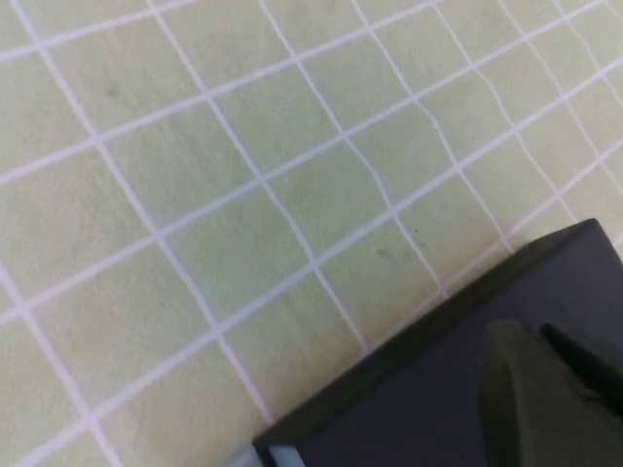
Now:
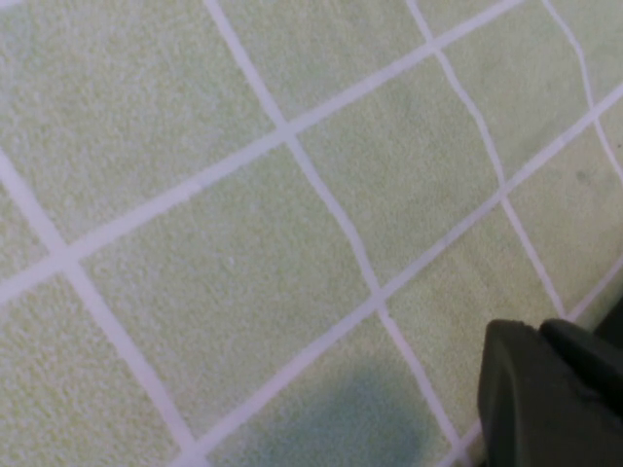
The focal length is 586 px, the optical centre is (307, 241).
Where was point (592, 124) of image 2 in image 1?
[391, 217]
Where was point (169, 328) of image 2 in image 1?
[76, 345]
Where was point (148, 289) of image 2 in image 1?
[65, 324]
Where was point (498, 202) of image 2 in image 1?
[312, 271]
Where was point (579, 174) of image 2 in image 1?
[379, 251]
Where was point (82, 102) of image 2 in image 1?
[34, 228]
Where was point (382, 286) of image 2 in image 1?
[218, 324]
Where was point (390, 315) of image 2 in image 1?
[225, 342]
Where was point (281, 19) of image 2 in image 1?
[155, 174]
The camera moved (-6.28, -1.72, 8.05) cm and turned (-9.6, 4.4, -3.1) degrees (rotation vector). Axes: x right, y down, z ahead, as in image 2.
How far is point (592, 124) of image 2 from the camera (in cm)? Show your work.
In image 1: (391, 217)
Lens distortion: small
Corrected for the turn = (391, 217) rotated by (9.6, -4.4, 3.1) degrees = (351, 121)
Parallax in x = 351 - 592 = -241 px
Pixels from centre = 351 - 307 = 44 px
Depth = (focal length * move right - pixels from centre * move ahead) / parallax = (586 * (-6.28) - 44 * 8.05) / (-241) = (-3680.08 - 354.2) / (-241) = -4034.28 / (-241) = 16.7 cm
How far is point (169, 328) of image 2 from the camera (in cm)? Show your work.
In image 1: (76, 345)
Lens distortion: small
Corrected for the turn = (76, 345) rotated by (9.6, -4.4, 3.1) degrees = (23, 234)
Parallax in x = 23 - 169 = -146 px
Pixels from centre = 23 - 307 = -284 px
Depth = (focal length * move right - pixels from centre * move ahead) / parallax = (586 * (-6.28) - (-284) * 8.05) / (-146) = (-3680.08 - (-2286.2)) / (-146) = -1393.88 / (-146) = 9.5 cm
